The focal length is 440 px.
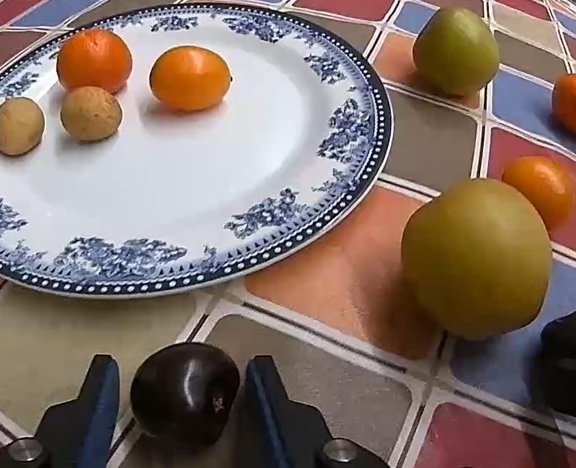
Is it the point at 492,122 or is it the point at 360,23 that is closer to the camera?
the point at 492,122

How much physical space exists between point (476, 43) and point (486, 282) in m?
0.145

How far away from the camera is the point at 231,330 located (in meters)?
0.137

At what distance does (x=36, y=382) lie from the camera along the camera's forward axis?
0.118m

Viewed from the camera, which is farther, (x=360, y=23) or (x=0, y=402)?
(x=360, y=23)

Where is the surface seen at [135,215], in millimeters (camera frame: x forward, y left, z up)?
(159, 56, 7)

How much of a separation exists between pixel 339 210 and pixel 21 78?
0.197 meters

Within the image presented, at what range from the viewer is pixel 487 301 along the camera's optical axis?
0.369ft

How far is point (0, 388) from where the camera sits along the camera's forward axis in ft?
0.378

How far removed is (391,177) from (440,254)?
7.2cm

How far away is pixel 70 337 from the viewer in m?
0.130

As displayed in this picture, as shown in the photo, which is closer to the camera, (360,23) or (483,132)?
(483,132)

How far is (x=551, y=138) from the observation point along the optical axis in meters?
0.216

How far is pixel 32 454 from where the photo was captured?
6.5cm

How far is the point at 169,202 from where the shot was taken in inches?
6.47

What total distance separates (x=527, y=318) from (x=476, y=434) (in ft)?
0.124

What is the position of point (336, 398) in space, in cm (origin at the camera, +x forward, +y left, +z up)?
(12.5, -1.6, -4.8)
